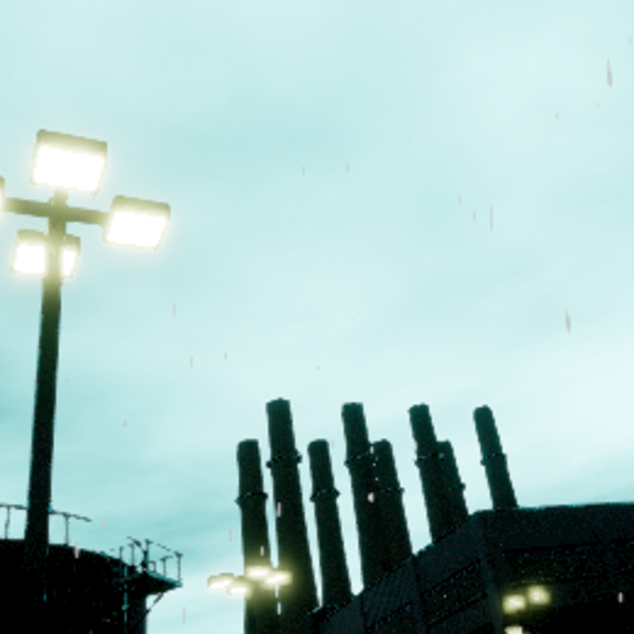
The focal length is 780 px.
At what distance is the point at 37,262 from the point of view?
10856 mm

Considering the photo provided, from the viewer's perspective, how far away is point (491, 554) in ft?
136

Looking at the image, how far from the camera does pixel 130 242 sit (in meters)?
10.7

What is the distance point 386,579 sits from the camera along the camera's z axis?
5196cm

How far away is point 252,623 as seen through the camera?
83.1 feet

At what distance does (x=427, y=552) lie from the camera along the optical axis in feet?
156

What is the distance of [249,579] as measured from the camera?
1023 inches
